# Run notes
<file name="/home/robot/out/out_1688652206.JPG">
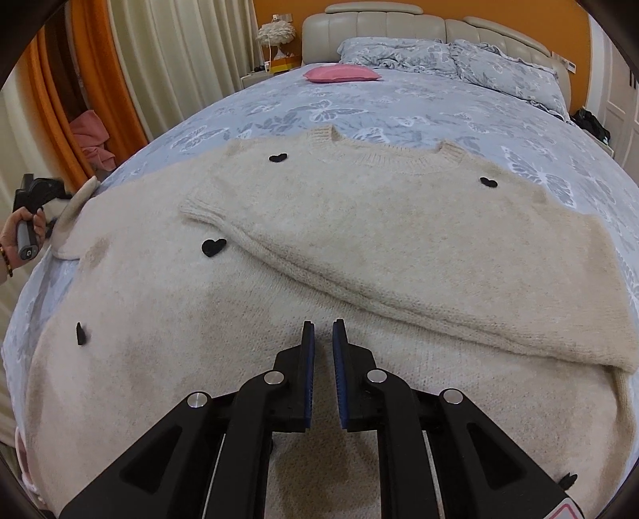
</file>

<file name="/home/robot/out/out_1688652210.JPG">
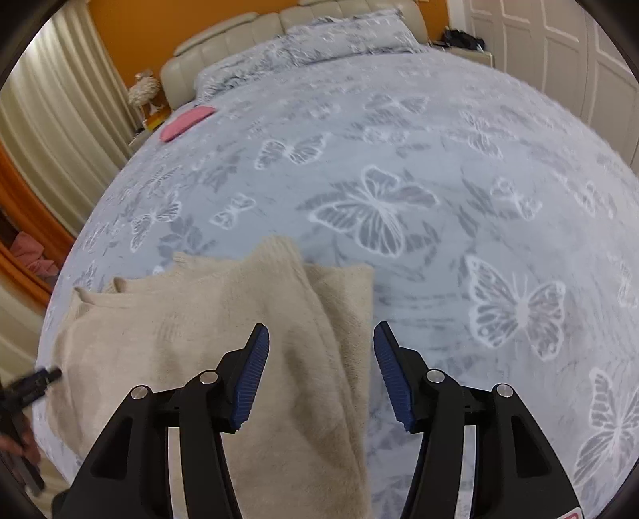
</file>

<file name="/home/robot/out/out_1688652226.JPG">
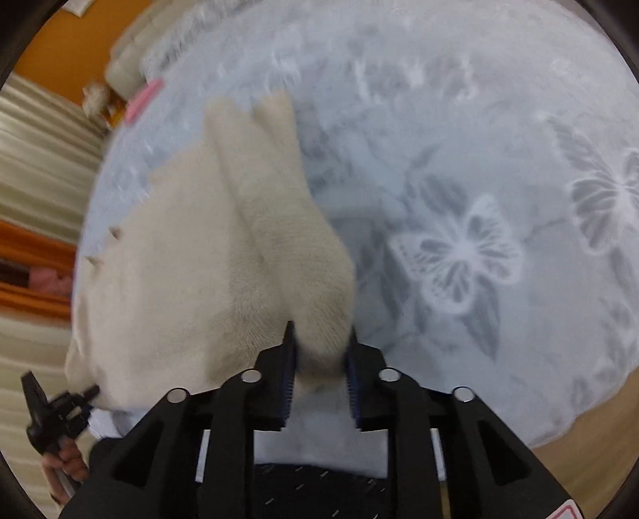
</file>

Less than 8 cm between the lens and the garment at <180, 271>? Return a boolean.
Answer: false
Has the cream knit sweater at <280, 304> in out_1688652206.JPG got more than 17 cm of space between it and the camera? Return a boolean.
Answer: false
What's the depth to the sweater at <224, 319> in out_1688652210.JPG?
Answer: The camera is separated from the sweater at <224, 319> in out_1688652210.JPG by 18.8 cm.
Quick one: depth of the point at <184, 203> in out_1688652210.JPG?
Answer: The range from the camera to the point at <184, 203> in out_1688652210.JPG is 37.4 cm.
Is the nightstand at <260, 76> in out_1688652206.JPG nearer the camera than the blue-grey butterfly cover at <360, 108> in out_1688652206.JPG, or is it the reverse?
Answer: Of the nightstand at <260, 76> in out_1688652206.JPG and the blue-grey butterfly cover at <360, 108> in out_1688652206.JPG, nearest the camera position is the blue-grey butterfly cover.
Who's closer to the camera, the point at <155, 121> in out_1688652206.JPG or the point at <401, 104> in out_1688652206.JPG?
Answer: Of the point at <155, 121> in out_1688652206.JPG and the point at <401, 104> in out_1688652206.JPG, nearest the camera position is the point at <401, 104> in out_1688652206.JPG.
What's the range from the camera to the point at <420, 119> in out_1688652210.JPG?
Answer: From the lens, the point at <420, 119> in out_1688652210.JPG is about 35.6 cm away.
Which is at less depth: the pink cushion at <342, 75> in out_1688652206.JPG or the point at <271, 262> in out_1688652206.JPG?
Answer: Between the point at <271, 262> in out_1688652206.JPG and the pink cushion at <342, 75> in out_1688652206.JPG, the nearer to the camera turns out to be the point at <271, 262> in out_1688652206.JPG.
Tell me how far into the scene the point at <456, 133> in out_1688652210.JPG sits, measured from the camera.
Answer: The z-distance from the camera to the point at <456, 133> in out_1688652210.JPG is 31.0 cm.
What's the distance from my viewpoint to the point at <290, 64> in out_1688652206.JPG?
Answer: Looking through the camera, the point at <290, 64> in out_1688652206.JPG is about 127.9 cm away.
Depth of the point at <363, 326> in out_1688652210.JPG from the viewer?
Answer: From the lens, the point at <363, 326> in out_1688652210.JPG is about 15.1 cm away.
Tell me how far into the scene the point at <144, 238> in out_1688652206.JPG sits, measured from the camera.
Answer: From the lens, the point at <144, 238> in out_1688652206.JPG is about 18.7 cm away.
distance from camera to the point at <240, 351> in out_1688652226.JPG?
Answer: As far as I can tell, the point at <240, 351> in out_1688652226.JPG is 14.7 cm from the camera.
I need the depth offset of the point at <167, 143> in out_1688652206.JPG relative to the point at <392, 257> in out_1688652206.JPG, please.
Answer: Measured from the camera, the point at <167, 143> in out_1688652206.JPG sits behind the point at <392, 257> in out_1688652206.JPG by 27.0 cm.
